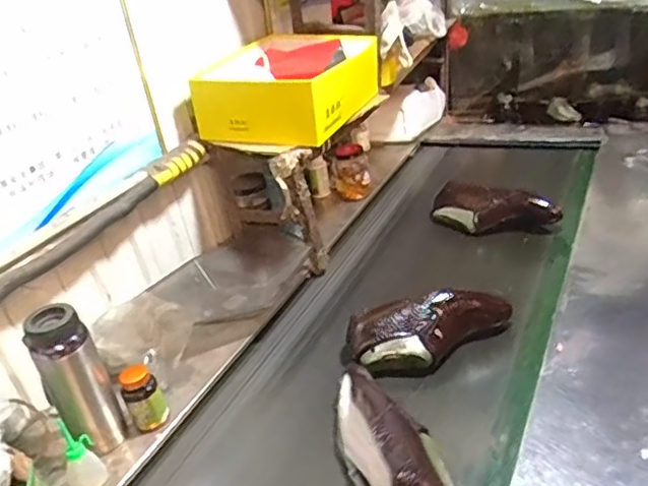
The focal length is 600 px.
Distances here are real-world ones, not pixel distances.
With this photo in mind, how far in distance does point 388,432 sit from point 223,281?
53.1 centimetres

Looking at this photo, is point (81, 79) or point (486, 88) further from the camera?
point (486, 88)

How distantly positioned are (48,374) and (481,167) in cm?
102.7

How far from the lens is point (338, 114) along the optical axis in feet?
3.533

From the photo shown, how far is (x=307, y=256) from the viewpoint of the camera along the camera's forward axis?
1.182 meters

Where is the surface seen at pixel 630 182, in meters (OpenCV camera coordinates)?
(0.626, -0.124, 1.221)

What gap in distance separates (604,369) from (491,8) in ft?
2.956

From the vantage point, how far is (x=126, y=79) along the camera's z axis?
986mm

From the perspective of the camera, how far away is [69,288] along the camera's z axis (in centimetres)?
97.3

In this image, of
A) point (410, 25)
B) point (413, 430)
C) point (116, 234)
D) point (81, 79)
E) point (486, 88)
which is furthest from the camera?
point (486, 88)

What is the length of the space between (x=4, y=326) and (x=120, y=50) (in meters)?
0.463

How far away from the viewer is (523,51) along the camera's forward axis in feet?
4.636

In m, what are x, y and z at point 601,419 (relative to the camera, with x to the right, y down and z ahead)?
(0.366, 0.232, 0.787)

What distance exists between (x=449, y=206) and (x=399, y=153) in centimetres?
31.4

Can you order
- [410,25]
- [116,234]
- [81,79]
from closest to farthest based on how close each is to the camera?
[81,79], [116,234], [410,25]

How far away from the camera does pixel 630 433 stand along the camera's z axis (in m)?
0.765

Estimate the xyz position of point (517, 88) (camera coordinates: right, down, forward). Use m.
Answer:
(0.481, -0.382, 1.484)

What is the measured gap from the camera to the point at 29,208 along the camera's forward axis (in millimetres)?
872

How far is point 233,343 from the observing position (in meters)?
1.053

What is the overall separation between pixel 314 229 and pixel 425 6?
0.616 m

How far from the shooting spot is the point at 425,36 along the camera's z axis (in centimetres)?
138.4

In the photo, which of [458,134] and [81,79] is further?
[458,134]
